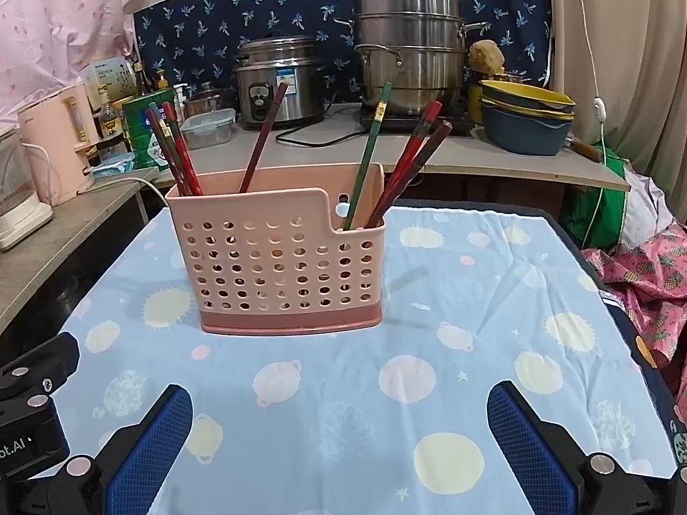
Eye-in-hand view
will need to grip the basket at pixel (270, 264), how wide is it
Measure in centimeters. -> around 18 centimeters
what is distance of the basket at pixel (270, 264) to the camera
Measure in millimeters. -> around 308 millimeters
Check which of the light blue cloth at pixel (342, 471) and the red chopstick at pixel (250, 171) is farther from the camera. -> the red chopstick
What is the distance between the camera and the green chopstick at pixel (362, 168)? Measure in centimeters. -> around 32 centimeters
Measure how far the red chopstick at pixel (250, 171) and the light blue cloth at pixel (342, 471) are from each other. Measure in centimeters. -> around 26 centimeters
